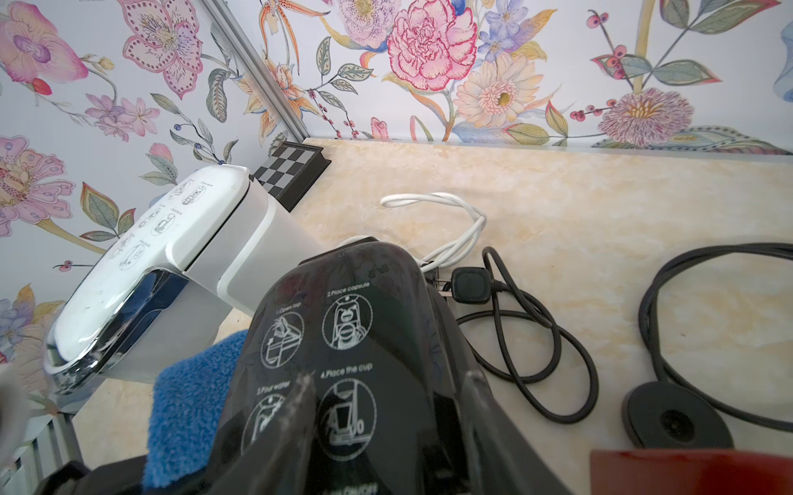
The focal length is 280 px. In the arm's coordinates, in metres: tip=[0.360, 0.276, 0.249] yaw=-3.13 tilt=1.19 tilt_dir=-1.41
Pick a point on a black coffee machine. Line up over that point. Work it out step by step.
Black coffee machine: at (352, 343)
Going straight down, the gripper lands at: (389, 395)
Offset right in the image ≈ -0.012 m
Offset up in the image ≈ 0.015 m
Image right, in the arm's axes = (cos(yaw), sin(yaw)) = (cos(-3.13), sin(-3.13)) = (-1.000, -0.012)
Image up, in the arm's axes = (-sin(yaw), cos(yaw)) = (0.012, -1.000)
Move = offset right * image right + offset up * image up = -0.012 * (-1.000, -0.012) + 0.015 * (0.012, -1.000) = (0.012, -0.015) m
Goal = tip + move = (0.360, 0.276) + (0.012, -0.015) = (0.372, 0.261) m
Length of the move = sqrt(0.012^2 + (-0.015)^2) = 0.019 m
Already lined up (within 0.02 m)? 0.019 < 0.02, so yes
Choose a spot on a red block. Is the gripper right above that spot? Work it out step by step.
Red block: at (690, 471)
Going straight down, the gripper lands at: (389, 395)
Offset right in the image ≈ 0.108 m
Offset up in the image ≈ -0.016 m
Image right, in the arm's axes = (cos(yaw), sin(yaw)) = (cos(-3.13), sin(-3.13)) = (-1.000, -0.012)
Image up, in the arm's axes = (-sin(yaw), cos(yaw)) = (0.012, -1.000)
Move = offset right * image right + offset up * image up = 0.108 * (-1.000, -0.012) + (-0.016) * (0.012, -1.000) = (-0.108, 0.015) m
Goal = tip + move = (0.360, 0.276) + (-0.108, 0.015) = (0.252, 0.291) m
Length of the move = sqrt((-0.108)^2 + 0.015^2) = 0.109 m
Lined up (within 0.02 m)? 0.109 >= 0.02, so no
